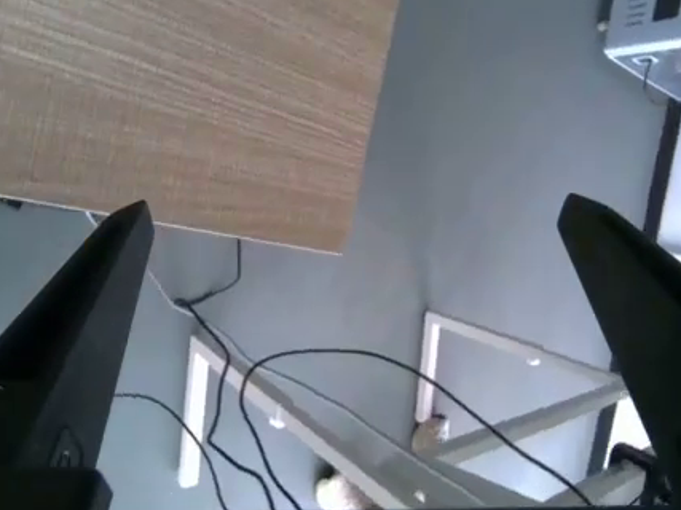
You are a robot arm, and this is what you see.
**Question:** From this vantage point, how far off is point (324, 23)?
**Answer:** 30.7 centimeters.

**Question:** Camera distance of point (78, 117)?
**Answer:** 23.6 centimeters.

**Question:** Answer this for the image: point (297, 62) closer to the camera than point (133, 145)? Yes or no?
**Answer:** No.

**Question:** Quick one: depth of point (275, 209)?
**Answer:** 31.5 centimeters.

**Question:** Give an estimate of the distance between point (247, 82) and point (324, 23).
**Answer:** 6.3 centimeters.

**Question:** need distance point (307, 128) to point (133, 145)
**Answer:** 10.6 centimeters.

